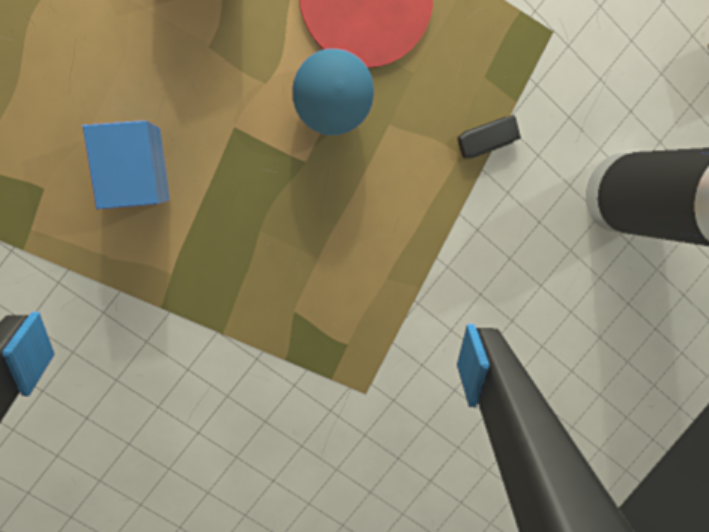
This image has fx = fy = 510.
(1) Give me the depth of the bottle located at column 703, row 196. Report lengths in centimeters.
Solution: Roughly 33.0 cm from the viewpoint.
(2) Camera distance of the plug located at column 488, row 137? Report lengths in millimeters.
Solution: Roughly 403 mm from the viewpoint.
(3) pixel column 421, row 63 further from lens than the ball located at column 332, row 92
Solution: yep
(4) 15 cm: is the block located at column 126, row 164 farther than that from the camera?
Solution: yep
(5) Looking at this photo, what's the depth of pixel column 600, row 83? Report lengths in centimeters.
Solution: Approximately 42.5 cm.
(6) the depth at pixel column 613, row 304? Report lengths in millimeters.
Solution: Looks like 464 mm.
